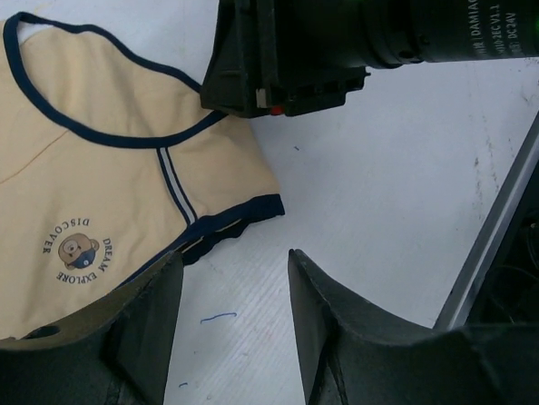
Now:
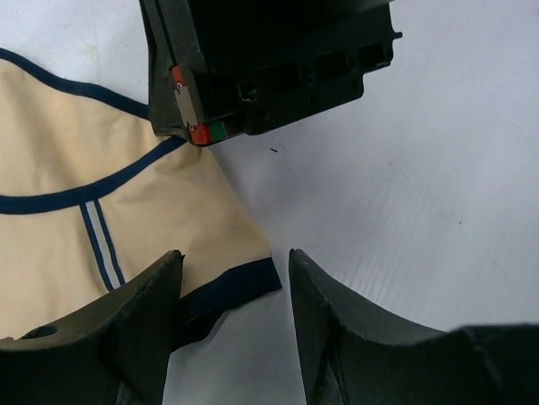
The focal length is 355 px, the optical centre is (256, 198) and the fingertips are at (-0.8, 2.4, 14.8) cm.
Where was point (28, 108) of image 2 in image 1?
[119, 74]
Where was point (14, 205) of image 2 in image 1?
[111, 140]
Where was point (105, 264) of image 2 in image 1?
[173, 187]
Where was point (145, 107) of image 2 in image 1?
[199, 87]
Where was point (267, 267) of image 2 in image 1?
[277, 199]
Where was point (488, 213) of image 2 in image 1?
[419, 215]
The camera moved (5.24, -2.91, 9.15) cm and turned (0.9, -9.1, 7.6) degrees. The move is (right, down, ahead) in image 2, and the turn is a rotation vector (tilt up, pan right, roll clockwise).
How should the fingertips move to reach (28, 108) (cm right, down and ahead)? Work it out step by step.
In image 1: (119, 74)
Lens distortion: small
Without the rotation = (119, 74) rotated by (-0.9, 9.1, -7.6) degrees = (167, 101)
Shift in x = 167 − 28 = 139 px
Pixels from centre = 167 − 256 = -89 px
Depth = (focal length × move right − pixels from centre × move ahead) ÷ shift = (355 × 5.24 − (-89) × 9.15) ÷ 139 = (1860.2 − (-814.35)) ÷ 139 = 2674.55 ÷ 139 = 19.2 cm
Right of the camera ≈ -12.5 cm
Down from the camera ≈ -4.9 cm
From the fingertips = (right, down, depth) − fingertips = (-12.5, -4.9, 19.2) − (-0.8, 2.4, 14.8) = (-11.7, -7.3, 4.4) cm
Is that point where the fingertips would close? no
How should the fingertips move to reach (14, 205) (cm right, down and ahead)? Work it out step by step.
In image 1: (111, 140)
Lens distortion: small
Without the rotation = (111, 140) rotated by (-0.9, 9.1, -7.6) degrees = (168, 164)
Shift in x = 168 − 14 = 154 px
Pixels from centre = 168 − 256 = -88 px
Depth = (focal length × move right − pixels from centre × move ahead) ÷ shift = (355 × 5.24 − (-88) × 9.15) ÷ 154 = (1860.2 − (-805.2)) ÷ 154 = 2665.4 ÷ 154 = 17.3 cm
Right of the camera ≈ -12.0 cm
Down from the camera ≈ 0.4 cm
From the fingertips = (right, down, depth) − fingertips = (-12.0, 0.4, 17.3) − (-0.8, 2.4, 14.8) = (-11.2, -2.0, 2.5) cm
Is that point where the fingertips would close? no
